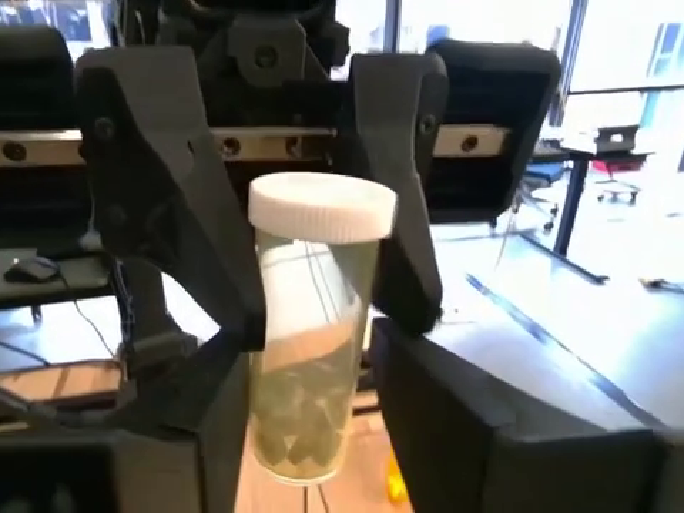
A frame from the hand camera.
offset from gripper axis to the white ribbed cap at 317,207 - Left: 0.3 cm, up: 3.5 cm
